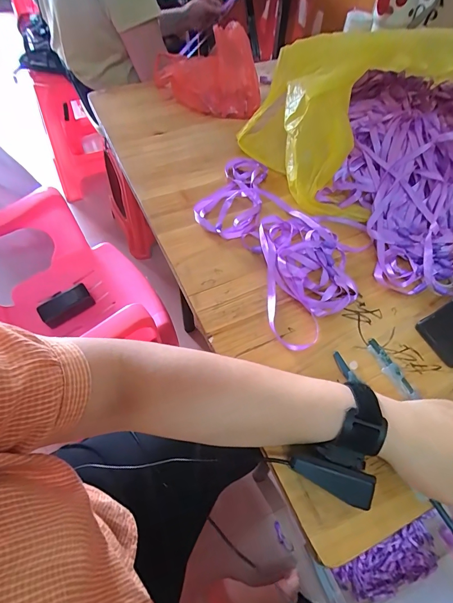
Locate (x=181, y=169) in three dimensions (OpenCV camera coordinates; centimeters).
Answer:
(-7.5, -22.2, 59.1)

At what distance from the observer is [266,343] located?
1.300ft

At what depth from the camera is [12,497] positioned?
239mm

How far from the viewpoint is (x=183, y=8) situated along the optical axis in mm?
929

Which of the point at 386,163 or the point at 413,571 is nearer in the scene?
the point at 386,163

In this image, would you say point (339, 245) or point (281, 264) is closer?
point (281, 264)

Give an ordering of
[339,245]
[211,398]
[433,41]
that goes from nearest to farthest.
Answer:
[211,398] → [339,245] → [433,41]

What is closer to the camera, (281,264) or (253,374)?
(253,374)

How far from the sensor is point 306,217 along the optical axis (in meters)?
0.502

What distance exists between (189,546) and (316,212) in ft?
1.611

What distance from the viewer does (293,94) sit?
50.9 centimetres

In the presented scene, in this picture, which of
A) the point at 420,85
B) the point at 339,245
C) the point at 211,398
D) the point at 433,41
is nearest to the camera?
the point at 211,398

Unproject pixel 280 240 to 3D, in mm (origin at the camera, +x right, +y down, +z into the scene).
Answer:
(74, -85, 488)

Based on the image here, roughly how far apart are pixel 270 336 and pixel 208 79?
53.1 cm

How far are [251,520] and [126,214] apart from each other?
117.3 cm

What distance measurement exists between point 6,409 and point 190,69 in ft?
2.119

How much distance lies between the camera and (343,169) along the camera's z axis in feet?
1.653

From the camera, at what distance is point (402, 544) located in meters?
0.862

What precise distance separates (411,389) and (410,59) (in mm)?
511

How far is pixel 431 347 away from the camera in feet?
1.301

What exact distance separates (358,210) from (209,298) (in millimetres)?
255

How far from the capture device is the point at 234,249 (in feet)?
1.580

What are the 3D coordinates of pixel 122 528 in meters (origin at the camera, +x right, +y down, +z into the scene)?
(-0.117, 0.256, 0.395)
